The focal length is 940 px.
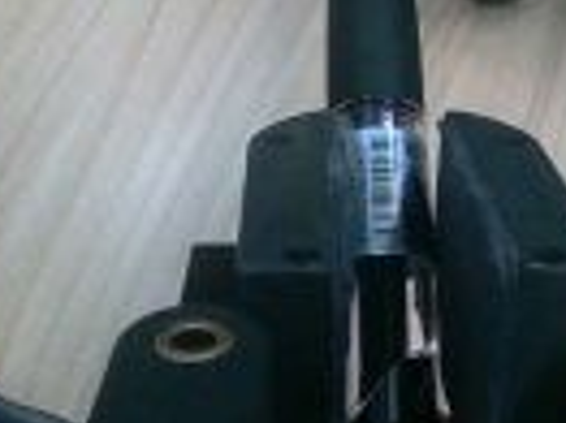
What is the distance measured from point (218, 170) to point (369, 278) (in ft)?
0.40

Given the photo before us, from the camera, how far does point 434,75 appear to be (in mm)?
226

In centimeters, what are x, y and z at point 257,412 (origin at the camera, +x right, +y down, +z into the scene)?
(-0.2, 1.4, 6.7)

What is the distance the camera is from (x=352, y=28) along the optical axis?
0.12 meters

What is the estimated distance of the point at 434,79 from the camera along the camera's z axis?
22.5cm

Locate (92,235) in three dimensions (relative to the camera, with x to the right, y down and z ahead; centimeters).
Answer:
(-4.3, 0.5, 21.1)

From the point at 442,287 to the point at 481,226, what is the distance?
0.047 ft

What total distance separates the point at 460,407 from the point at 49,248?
0.14 m

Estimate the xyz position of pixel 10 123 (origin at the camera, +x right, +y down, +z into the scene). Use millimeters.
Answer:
(-66, -22, 228)

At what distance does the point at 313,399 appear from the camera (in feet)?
0.27

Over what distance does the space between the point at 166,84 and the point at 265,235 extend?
152 millimetres

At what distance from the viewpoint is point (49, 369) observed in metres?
0.20

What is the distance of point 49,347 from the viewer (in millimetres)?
199

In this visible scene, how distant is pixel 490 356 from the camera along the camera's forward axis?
0.268ft

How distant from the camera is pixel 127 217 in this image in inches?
8.37

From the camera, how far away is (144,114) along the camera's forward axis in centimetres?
22.6
